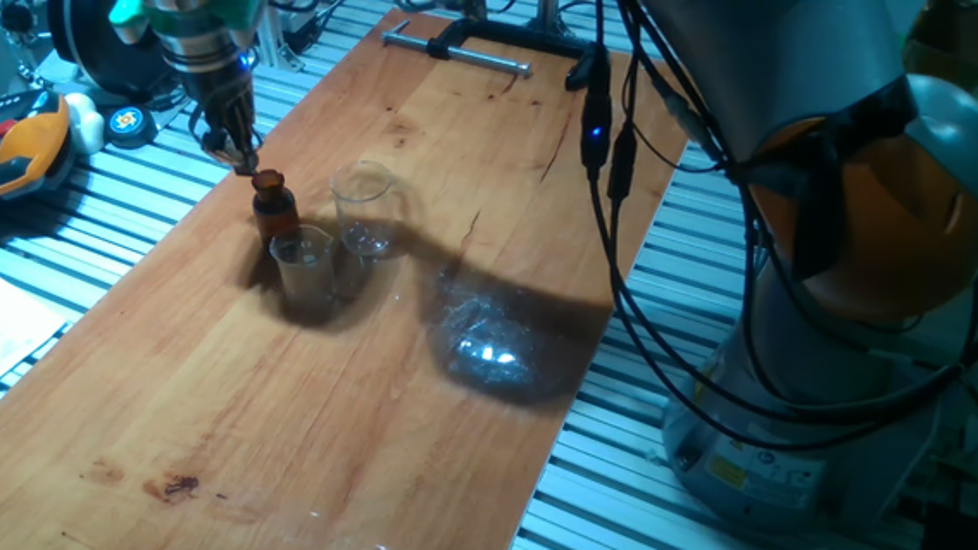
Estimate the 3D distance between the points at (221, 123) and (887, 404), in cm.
68.9
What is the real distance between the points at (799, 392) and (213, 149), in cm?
62.4
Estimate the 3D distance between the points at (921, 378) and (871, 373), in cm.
4.7
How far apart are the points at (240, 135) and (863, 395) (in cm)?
67.3
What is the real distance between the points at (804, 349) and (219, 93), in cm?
61.5
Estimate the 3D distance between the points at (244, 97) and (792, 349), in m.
0.619
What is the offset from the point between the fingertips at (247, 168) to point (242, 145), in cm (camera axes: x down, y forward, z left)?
-1.6, -5.4, -0.6
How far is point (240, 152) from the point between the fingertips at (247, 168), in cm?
5.8
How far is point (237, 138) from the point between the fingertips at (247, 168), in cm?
6.9
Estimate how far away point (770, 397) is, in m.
0.659
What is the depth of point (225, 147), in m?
0.864
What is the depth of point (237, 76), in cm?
83.0
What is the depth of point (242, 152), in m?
0.919
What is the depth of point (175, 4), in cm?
73.4
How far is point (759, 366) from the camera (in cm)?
66.5
